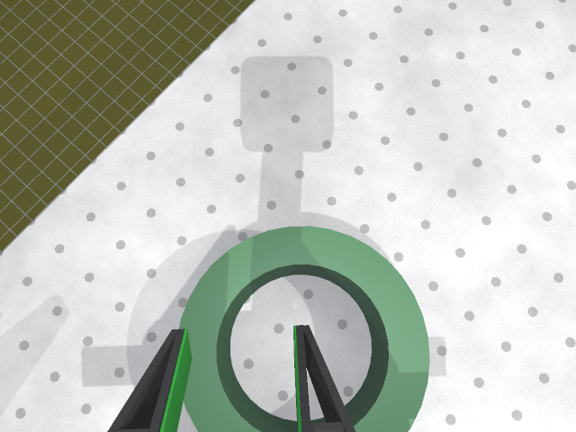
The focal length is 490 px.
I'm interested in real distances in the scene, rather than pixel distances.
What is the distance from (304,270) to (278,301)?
30 millimetres

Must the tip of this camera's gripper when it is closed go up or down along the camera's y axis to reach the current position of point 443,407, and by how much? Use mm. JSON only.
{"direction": "down", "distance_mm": 70}

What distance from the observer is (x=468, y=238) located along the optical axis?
27.2 cm

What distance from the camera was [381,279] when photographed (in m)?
0.220

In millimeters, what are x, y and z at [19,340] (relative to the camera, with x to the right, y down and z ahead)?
(-145, 67, 263)

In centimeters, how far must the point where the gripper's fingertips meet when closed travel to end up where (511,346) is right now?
19.9

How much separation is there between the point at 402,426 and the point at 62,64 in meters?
1.107

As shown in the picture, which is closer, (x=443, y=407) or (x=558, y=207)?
(x=443, y=407)

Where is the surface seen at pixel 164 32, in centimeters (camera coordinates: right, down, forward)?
(-27.6, -40.9, 108.6)

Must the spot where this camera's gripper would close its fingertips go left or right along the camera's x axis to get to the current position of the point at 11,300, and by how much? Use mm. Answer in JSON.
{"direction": "left", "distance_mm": 142}

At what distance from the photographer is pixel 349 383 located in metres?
0.256

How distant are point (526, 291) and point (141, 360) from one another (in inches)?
8.35

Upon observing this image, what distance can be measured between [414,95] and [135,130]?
0.168 metres

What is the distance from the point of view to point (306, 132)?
0.287 metres

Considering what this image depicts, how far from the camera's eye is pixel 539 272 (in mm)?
268

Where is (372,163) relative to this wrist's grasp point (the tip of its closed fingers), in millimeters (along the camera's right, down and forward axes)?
(60, -60, 168)

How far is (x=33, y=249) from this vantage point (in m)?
0.274

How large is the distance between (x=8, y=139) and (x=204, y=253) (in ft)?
3.142

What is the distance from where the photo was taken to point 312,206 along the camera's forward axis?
27.7cm

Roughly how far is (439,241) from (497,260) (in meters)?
0.033

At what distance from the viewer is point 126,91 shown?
1056 millimetres

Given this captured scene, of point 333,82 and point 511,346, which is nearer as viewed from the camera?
point 511,346

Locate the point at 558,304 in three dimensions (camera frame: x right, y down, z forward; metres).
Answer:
(0.147, 0.048, 0.264)

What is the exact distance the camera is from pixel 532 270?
10.55 inches
